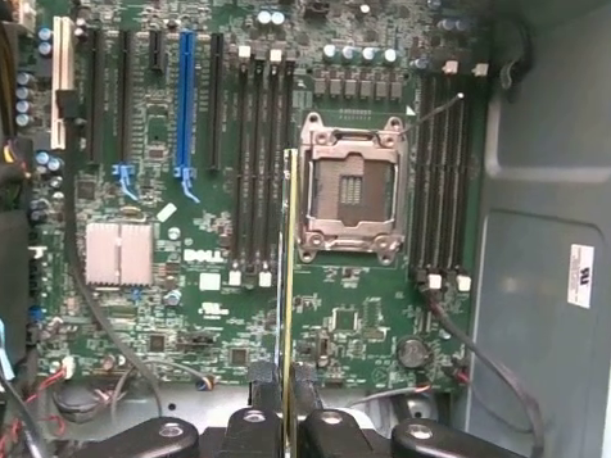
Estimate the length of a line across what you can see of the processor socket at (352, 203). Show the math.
Physical size ≈ 8.3 cm
Opposite edges: (351, 251), (354, 130)
Size in pixels = √((354 − 351)² + (251 − 130)²) = 121 px
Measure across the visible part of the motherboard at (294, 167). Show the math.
Physical size ≈ 30.4 cm
Opposite edges: (37, 167), (479, 167)
Size in pixels = 479 − 37 = 442 px
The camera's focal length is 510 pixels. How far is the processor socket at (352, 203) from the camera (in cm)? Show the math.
Depth = focal length × physical size ÷ size in pixels = 510 × 8.3 ÷ 121 = 35.0 cm
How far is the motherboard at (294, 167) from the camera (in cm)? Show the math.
Depth = focal length × physical size ÷ size in pixels = 510 × 30.4 ÷ 442 = 35.1 cm
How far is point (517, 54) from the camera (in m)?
0.32
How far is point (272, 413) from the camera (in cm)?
11.4
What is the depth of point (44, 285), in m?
0.35
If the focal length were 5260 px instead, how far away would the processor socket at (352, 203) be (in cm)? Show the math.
Depth = focal length × physical size ÷ size in pixels = 5260 × 8.3 ÷ 121 = 360.8 cm
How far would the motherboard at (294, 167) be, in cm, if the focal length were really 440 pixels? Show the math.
Depth = focal length × physical size ÷ size in pixels = 440 × 30.4 ÷ 442 = 30.3 cm
